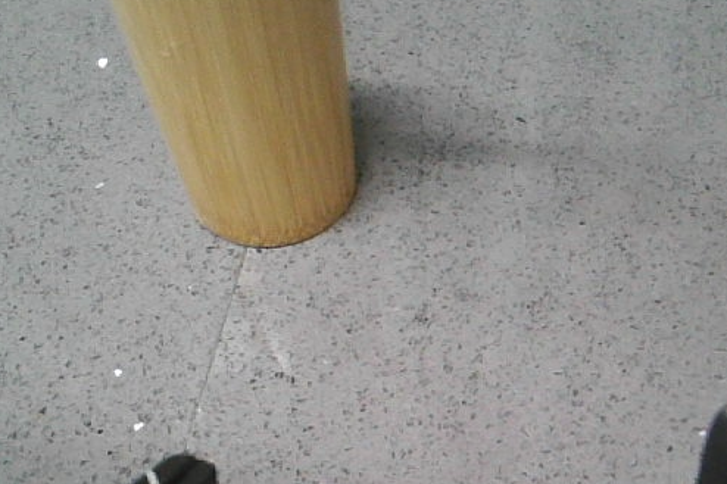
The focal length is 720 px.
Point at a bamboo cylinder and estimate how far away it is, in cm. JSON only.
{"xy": [234, 46], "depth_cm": 24.6}
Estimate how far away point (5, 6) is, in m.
0.43
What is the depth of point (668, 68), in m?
0.41
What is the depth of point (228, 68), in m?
0.25
